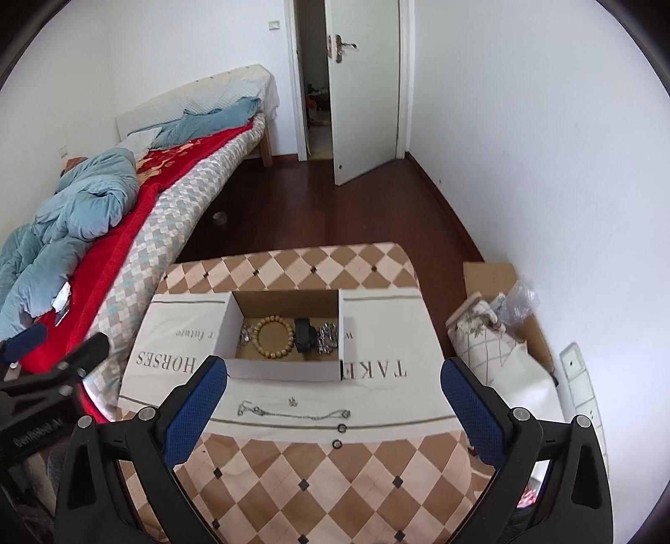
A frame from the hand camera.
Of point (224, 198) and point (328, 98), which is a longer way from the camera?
It's point (328, 98).

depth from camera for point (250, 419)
Depth: 0.32 metres.

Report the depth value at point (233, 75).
The camera is 1.39 metres from point (233, 75).

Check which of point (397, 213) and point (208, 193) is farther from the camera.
Point (397, 213) is further.

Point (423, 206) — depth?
Maybe 1.50 metres.

